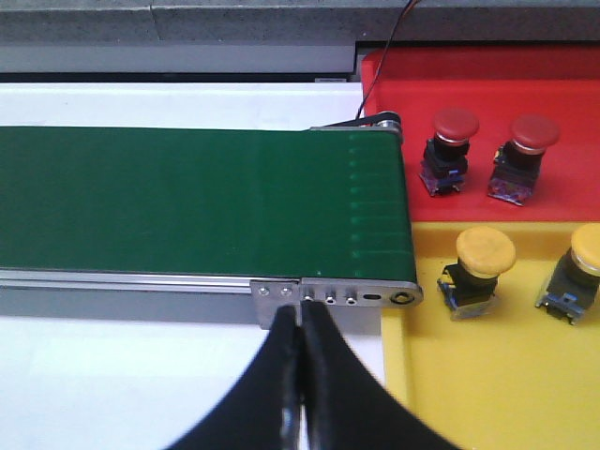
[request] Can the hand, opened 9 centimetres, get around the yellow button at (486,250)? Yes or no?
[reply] Yes
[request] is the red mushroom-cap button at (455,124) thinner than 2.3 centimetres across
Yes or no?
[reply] No
